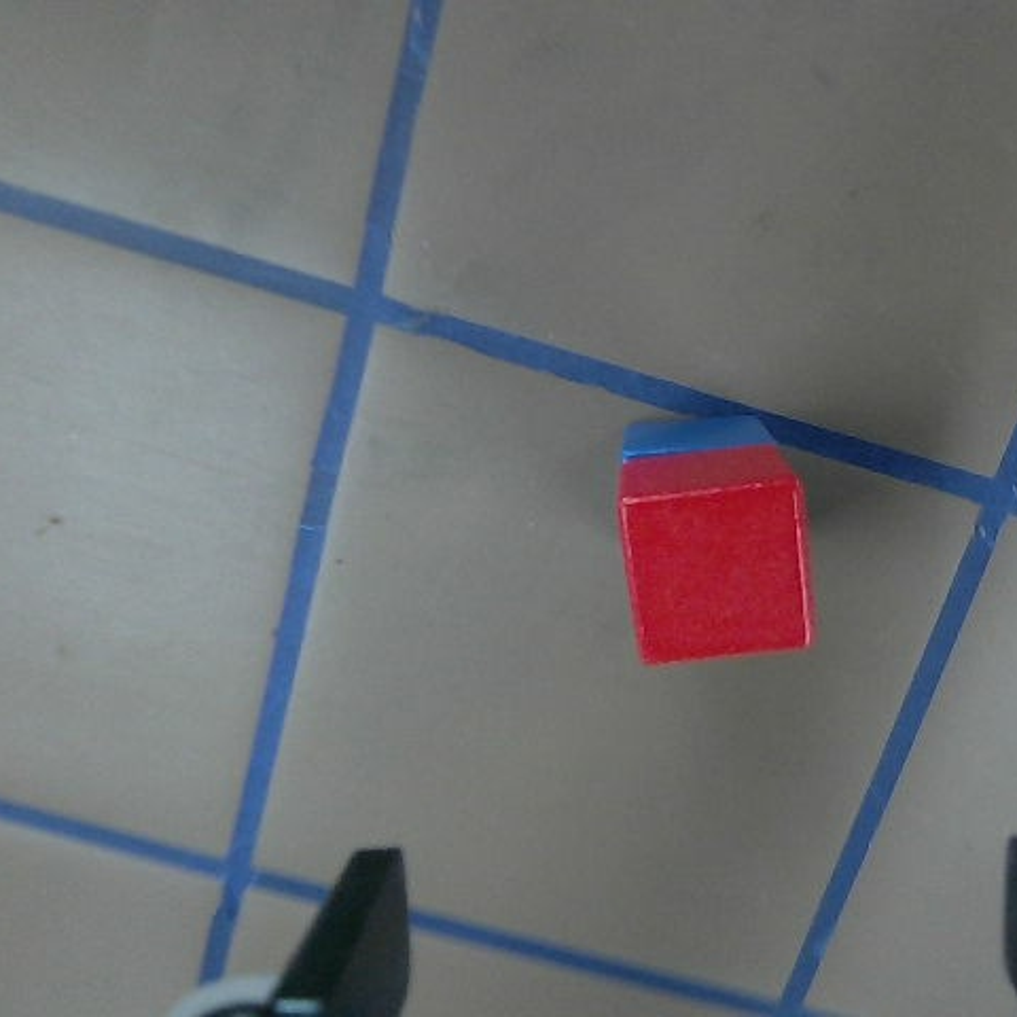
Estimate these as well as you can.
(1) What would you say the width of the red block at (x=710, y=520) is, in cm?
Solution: 4.8 centimeters
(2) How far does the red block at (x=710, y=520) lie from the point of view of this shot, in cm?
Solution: 25.9 centimeters
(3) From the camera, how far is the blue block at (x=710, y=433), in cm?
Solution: 32.1 centimeters
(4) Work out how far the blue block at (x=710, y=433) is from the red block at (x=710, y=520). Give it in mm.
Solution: 68 millimeters
